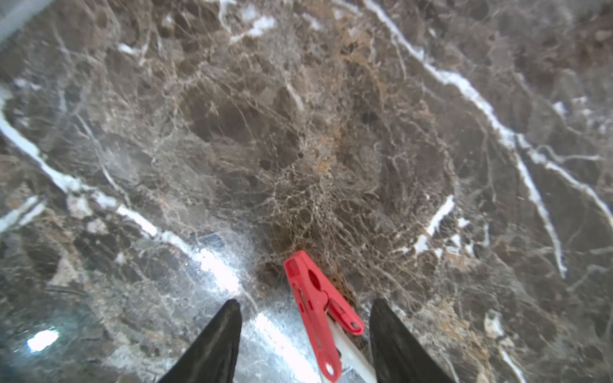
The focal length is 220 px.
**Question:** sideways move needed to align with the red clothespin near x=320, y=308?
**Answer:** 0.008 metres to the right

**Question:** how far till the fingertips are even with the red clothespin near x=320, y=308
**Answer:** 0.008 metres

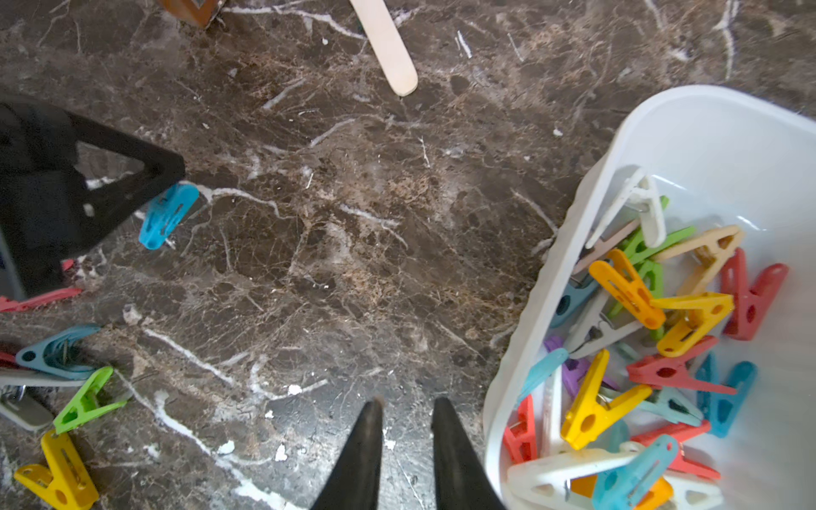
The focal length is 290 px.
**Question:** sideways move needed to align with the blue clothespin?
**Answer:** 0.174 metres to the left

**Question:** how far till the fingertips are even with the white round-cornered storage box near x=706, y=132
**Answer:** 0.118 metres

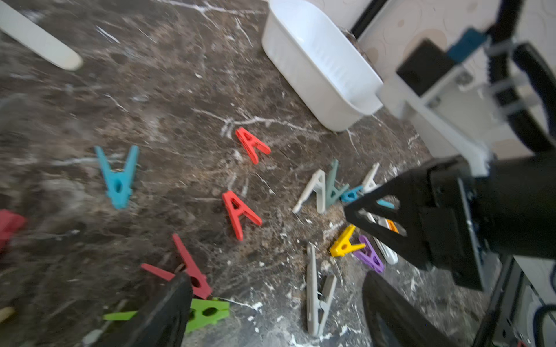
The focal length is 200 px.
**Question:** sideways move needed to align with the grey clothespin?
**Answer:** 0.038 metres to the right

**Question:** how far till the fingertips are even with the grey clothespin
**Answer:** 0.057 metres

